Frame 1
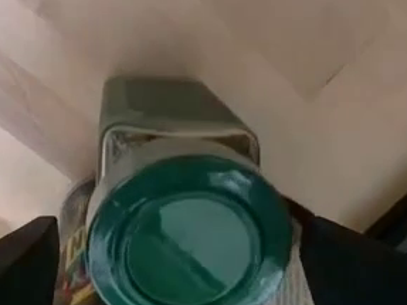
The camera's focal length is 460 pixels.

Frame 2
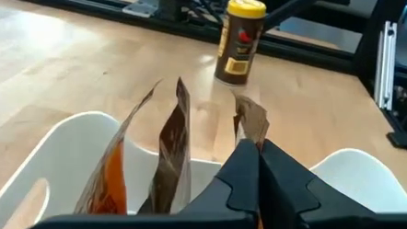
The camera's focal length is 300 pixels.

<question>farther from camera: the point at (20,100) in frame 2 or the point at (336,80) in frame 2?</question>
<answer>point at (336,80) in frame 2</answer>
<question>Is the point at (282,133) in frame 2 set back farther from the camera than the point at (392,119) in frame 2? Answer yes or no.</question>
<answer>No</answer>
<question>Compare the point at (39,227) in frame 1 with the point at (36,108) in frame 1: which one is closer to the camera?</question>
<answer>point at (39,227) in frame 1</answer>
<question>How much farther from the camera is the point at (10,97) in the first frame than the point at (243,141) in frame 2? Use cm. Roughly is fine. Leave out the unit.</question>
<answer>8</answer>
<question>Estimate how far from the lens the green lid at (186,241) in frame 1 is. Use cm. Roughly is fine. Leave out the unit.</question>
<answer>10</answer>
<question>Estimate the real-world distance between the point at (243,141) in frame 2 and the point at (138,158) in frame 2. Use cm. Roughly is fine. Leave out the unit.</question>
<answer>11</answer>
